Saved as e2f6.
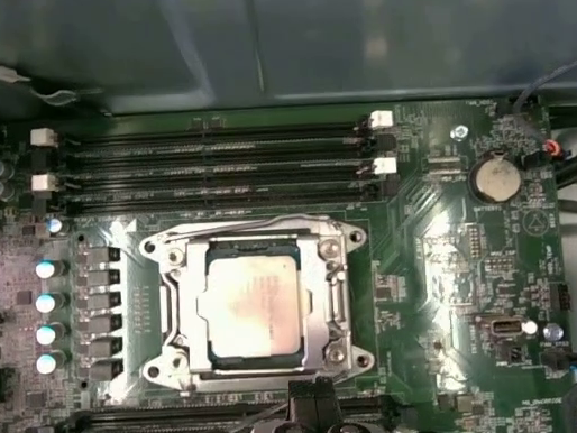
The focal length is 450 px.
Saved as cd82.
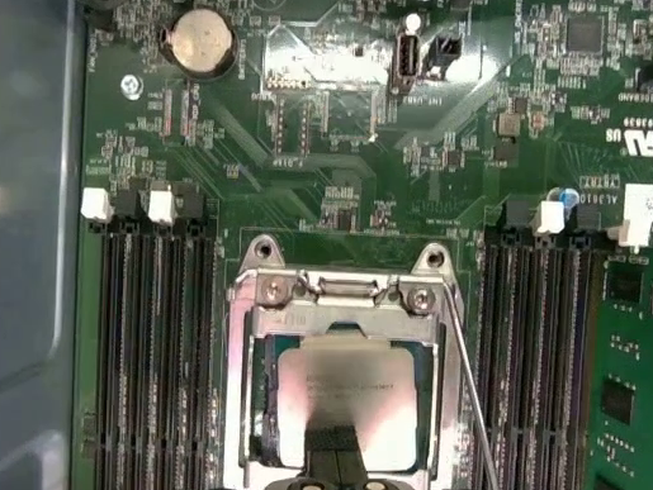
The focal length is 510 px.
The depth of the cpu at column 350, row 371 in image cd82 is 15.8 cm.
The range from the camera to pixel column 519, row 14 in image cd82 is 16.4 cm.
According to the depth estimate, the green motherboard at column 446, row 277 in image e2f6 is 20.3 cm from the camera.
